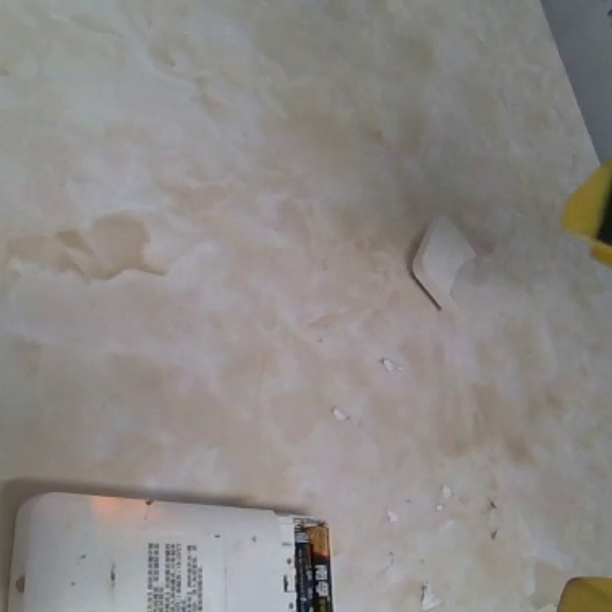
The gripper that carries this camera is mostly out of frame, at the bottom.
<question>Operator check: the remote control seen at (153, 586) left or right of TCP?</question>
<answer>Pretty sure it's left.</answer>
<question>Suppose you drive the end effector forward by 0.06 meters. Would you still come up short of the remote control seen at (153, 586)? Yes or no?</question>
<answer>Yes.</answer>
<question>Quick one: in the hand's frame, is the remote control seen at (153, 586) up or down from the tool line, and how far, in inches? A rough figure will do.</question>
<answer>It's 3 inches down.</answer>
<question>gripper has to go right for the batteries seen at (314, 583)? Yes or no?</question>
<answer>Yes.</answer>
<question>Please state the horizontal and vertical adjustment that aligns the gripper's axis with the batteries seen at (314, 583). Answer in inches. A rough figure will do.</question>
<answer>You'd move 1 inch right and 4 inches down.</answer>
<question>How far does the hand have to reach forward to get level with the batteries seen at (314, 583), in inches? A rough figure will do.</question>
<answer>Close to 5 inches.</answer>
